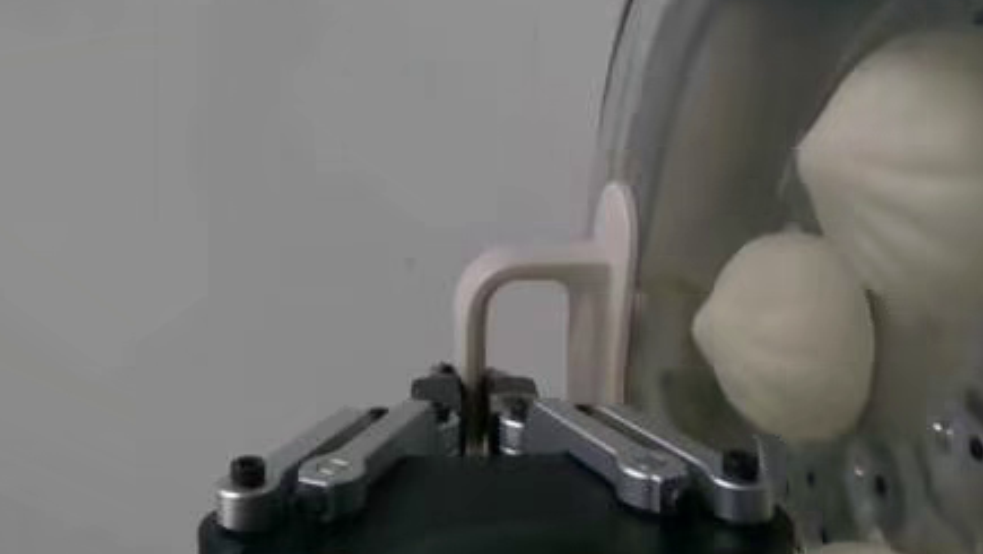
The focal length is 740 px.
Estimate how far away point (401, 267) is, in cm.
56.2
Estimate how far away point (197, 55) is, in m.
0.533
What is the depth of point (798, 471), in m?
0.298
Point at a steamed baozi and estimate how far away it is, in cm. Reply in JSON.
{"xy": [783, 317], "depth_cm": 26.2}
